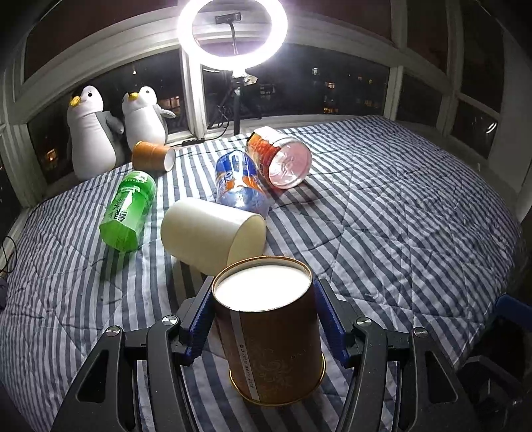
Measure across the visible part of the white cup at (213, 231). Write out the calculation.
Real size ≈ 6.7 cm
Endpoints: (203, 273), (220, 204)
Apparent size = √((220 − 203)² + (273 − 204)²) = 71 px
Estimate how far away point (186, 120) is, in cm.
56.2
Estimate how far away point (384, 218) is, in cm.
27.5
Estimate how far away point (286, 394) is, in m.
0.091
